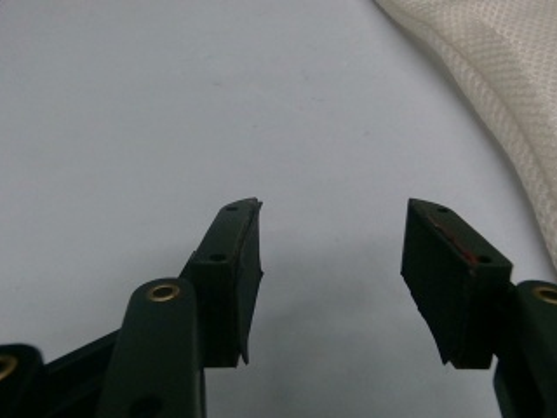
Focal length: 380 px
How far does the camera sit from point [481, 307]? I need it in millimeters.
Approximately 70 mm.
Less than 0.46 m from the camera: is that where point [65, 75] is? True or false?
true
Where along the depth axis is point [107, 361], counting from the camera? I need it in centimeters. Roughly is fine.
Roughly 7 cm from the viewpoint.
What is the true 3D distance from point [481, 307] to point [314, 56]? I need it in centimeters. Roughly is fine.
~18 cm
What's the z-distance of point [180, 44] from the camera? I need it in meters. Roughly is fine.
About 0.22 m from the camera.
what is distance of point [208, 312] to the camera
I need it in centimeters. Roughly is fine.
It's 7 cm away.
